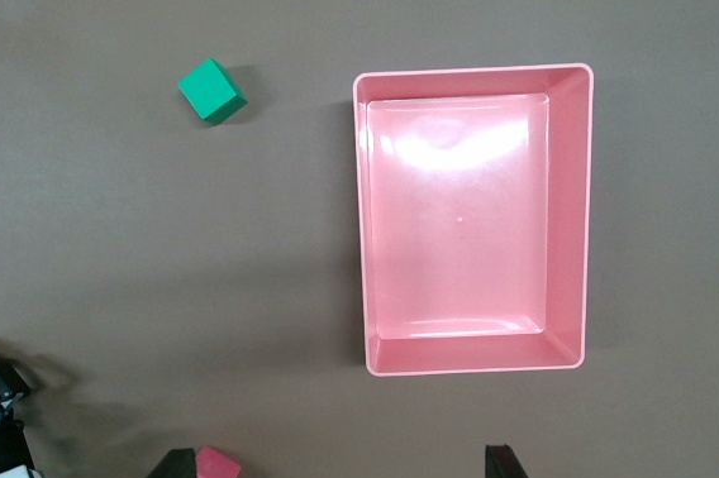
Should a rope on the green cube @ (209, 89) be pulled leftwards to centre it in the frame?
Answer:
no
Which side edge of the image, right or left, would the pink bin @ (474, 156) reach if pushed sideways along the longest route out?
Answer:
left
